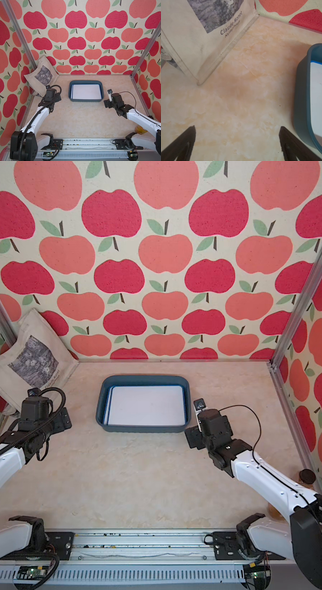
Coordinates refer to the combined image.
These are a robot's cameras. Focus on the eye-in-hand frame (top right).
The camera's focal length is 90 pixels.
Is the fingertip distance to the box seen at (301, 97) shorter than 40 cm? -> Yes
